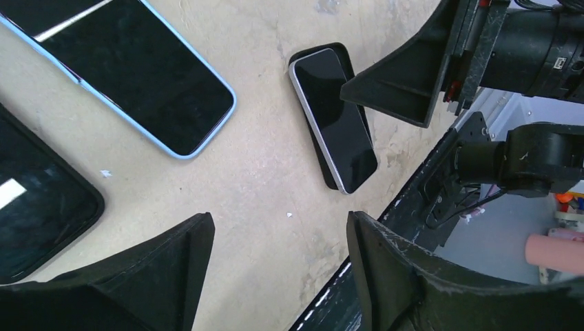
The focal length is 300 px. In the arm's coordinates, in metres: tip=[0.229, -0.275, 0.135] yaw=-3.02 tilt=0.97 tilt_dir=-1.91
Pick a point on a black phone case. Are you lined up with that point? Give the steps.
Black phone case: pixel (335, 46)
Spot straight below the gripper: (206, 197)
Error right in the picture ≈ 0.132 m
Error up in the picture ≈ 0.154 m
Picture right, in the arm's axes = (cos(yaw), sin(yaw)) = (cos(-3.02), sin(-3.02)) = (-0.993, -0.121)
Picture up, in the arm's axes = (-sin(yaw), cos(yaw)) = (0.121, -0.993)
Move = error right × picture right + error up × picture up = 0.132 × (-0.993, -0.121) + 0.154 × (0.121, -0.993) = (-0.112, -0.169) m
Goal = tip + move = (0.229, -0.275) + (-0.112, -0.169) = (0.117, -0.444) m
Length of the move = √((-0.112)² + (-0.169)²) = 0.203 m
Lined up (within 0.02 m)? 0.203 ≥ 0.02, so no
